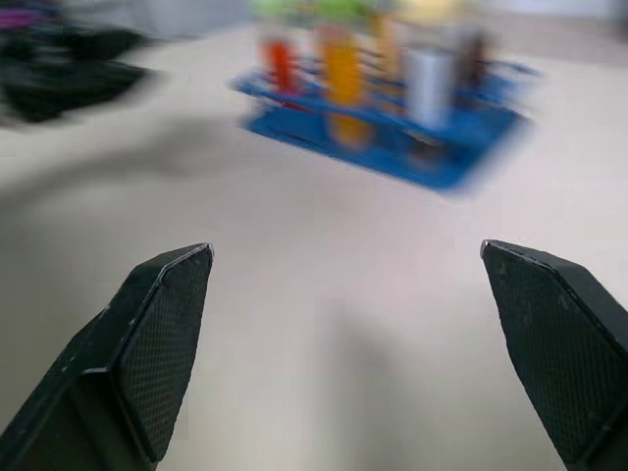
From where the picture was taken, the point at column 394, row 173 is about 29.4 centimetres away.
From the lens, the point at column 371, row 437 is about 14.4 centimetres away.
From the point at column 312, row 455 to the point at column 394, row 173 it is 20.8 centimetres.
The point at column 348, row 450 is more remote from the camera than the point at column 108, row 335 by 8.3 centimetres.
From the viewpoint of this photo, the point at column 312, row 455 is 14.6 centimetres away.
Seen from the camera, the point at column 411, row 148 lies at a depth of 29.7 centimetres.
